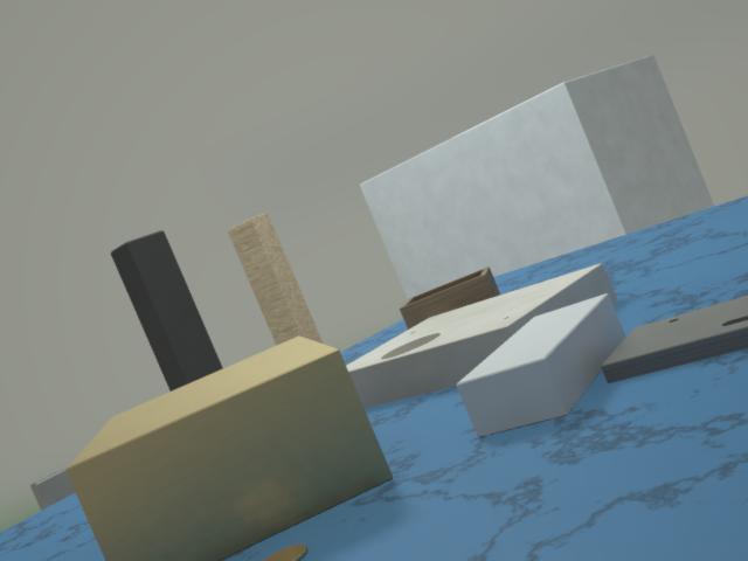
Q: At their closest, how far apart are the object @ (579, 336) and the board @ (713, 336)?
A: 1.1 centimeters.
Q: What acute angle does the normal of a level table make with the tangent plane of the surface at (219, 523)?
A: 0 deg.
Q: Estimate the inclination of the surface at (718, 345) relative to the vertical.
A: 0 deg.
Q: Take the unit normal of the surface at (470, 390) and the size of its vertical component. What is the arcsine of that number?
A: 0 deg.
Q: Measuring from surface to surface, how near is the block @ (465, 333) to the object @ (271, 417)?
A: 3.5 centimeters.
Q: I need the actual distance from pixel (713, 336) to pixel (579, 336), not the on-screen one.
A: 7.5 centimeters.
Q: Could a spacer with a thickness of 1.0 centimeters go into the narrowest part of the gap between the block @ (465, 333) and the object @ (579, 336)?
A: Yes.
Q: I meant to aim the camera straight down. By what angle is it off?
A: 87 deg.
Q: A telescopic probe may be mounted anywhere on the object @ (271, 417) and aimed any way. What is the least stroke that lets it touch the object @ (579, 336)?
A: 4.9 centimeters.
